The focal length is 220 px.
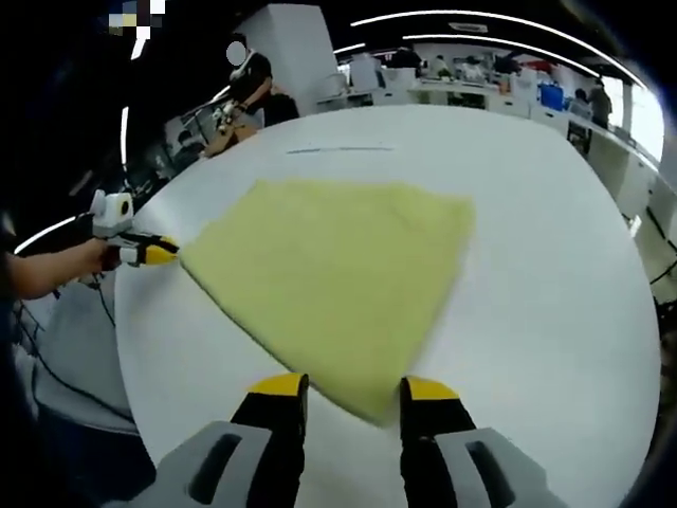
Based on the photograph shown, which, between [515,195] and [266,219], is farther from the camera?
[266,219]

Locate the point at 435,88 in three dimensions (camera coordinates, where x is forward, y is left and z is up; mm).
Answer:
(1581, -863, 1840)

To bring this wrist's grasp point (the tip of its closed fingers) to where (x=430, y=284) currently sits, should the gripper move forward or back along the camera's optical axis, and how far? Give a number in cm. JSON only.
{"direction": "forward", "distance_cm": 2.7}

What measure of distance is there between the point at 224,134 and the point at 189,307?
1313 millimetres

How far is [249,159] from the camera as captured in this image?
613mm

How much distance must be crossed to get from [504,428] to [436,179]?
27.6 centimetres

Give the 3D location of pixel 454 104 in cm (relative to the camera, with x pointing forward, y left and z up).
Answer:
(312.1, -203.6, 324.3)

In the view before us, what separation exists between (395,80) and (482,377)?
2.510 meters

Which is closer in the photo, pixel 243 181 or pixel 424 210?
pixel 424 210

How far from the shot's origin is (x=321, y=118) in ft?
2.696

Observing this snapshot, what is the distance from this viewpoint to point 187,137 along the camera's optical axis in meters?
1.895

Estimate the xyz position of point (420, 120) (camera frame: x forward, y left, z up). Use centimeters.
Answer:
(50.1, -19.7, 42.0)

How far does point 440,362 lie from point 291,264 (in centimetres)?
15.1

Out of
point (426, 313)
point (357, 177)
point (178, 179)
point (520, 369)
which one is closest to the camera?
point (520, 369)

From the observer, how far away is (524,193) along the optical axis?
0.200m

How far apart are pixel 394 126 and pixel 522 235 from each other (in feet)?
1.542

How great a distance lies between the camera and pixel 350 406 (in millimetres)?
113

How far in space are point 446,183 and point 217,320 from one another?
0.299 meters

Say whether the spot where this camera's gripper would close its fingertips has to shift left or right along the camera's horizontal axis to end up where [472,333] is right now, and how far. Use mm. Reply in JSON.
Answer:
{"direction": "right", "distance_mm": 63}

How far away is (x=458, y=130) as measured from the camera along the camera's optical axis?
39.8cm

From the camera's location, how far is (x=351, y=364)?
5.14 inches

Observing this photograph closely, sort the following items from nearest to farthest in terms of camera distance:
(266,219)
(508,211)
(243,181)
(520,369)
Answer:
(520,369)
(508,211)
(266,219)
(243,181)

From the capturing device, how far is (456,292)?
0.141 m

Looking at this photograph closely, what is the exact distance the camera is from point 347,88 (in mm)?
2002

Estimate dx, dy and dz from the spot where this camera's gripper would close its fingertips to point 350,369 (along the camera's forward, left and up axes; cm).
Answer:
(0.1, 1.1, -0.5)

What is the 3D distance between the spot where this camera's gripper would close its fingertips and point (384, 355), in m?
0.011
